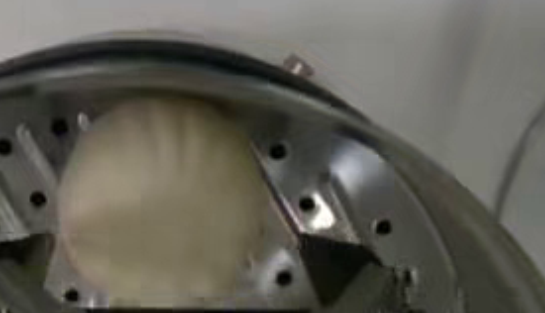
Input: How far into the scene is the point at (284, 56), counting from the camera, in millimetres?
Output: About 405 millimetres
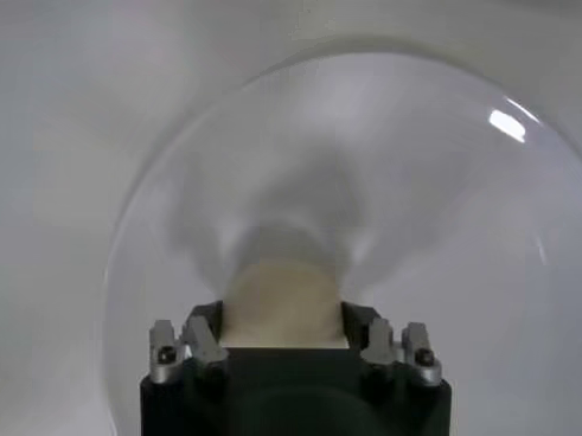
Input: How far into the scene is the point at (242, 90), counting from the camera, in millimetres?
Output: About 246 millimetres
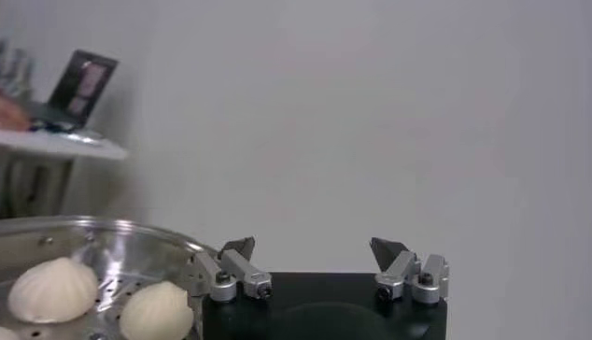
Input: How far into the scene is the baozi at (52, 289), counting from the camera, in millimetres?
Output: About 318 millimetres
